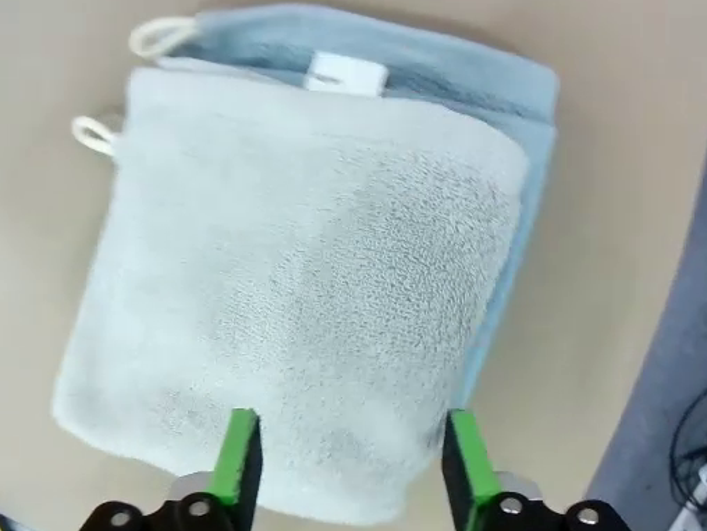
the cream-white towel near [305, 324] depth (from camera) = 19 cm
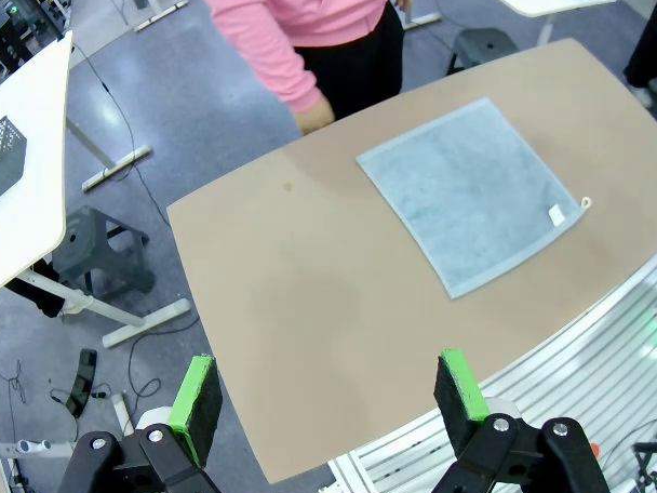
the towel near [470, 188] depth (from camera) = 73 cm
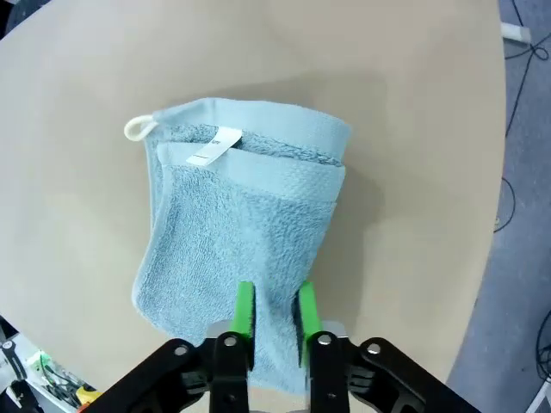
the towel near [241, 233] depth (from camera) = 20 cm
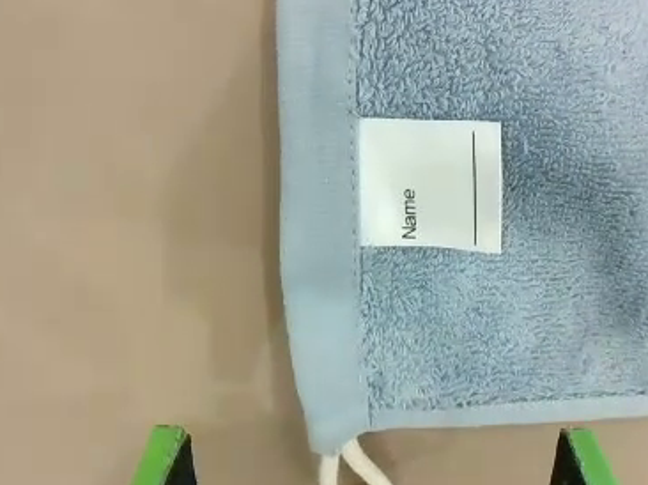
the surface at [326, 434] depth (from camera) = 17 cm
